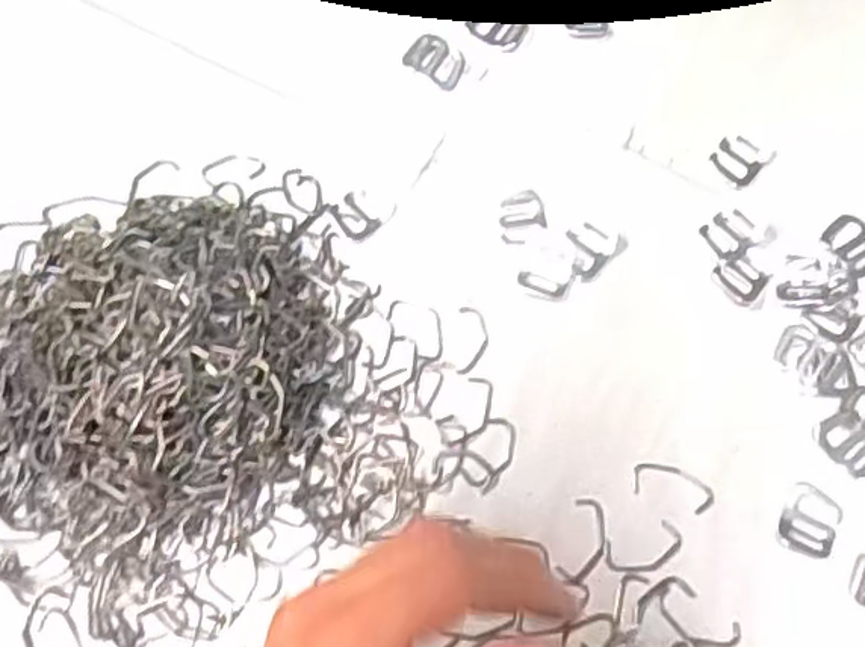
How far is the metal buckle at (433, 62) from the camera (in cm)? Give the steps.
Opposite edges: (411, 44), (461, 76)
True size ≈ 3.3 cm
Size in pixels = sqrt((461 - 411)^2 + (76 - 44)^2) = 59 px
Focal length ≈ 910 px
Depth = focal length * true size / size in pixels = 910 * 3.3 / 59 = 50.9 cm
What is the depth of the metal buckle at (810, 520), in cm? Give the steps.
Opposite edges: (820, 489), (798, 553)
True size ≈ 3.2 cm
Size in pixels = sqrt((820 - 798)^2 + (553 - 489)^2) = 68 px
Depth = focal length * true size / size in pixels = 910 * 3.2 / 68 = 42.8 cm
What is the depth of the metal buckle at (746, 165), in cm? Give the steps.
Opposite edges: (773, 150), (735, 188)
True size ≈ 2.9 cm
Size in pixels = sqrt((773 - 735)^2 + (188 - 150)^2) = 54 px
Depth = focal length * true size / size in pixels = 910 * 2.9 / 54 = 48.9 cm
